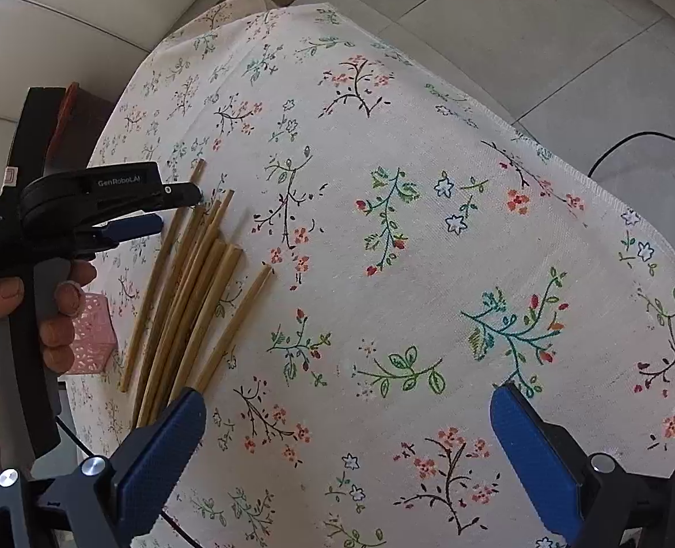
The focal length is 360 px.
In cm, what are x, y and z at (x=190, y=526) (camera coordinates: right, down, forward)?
(-13.3, 22.0, 23.5)

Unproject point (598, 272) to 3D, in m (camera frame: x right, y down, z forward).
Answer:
(0.105, -0.002, 0.115)

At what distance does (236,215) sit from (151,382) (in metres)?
0.154

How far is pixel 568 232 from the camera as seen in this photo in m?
0.124

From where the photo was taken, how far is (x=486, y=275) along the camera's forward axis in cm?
14.1

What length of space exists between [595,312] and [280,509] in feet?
0.673

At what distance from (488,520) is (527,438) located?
0.260 feet

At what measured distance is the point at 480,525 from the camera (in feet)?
0.404

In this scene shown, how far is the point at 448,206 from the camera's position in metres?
0.153

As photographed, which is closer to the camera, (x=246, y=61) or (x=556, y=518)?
(x=556, y=518)

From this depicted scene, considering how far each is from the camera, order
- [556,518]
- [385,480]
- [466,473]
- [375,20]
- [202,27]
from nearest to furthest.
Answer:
[556,518] < [466,473] < [385,480] < [202,27] < [375,20]

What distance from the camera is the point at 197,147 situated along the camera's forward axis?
0.271m

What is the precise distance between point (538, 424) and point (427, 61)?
53.3 cm

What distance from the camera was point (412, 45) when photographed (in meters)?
0.476

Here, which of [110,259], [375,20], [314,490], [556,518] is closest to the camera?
[556,518]

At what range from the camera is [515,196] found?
137mm

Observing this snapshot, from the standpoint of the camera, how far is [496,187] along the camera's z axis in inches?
5.56

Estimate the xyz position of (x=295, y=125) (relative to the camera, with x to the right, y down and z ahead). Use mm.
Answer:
(-27, -95, 211)

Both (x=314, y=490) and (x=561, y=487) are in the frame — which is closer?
(x=561, y=487)

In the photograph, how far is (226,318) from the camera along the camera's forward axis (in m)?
0.224

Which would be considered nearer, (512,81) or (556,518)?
(556,518)

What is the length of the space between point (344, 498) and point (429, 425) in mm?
67

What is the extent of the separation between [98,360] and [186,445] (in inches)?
12.78
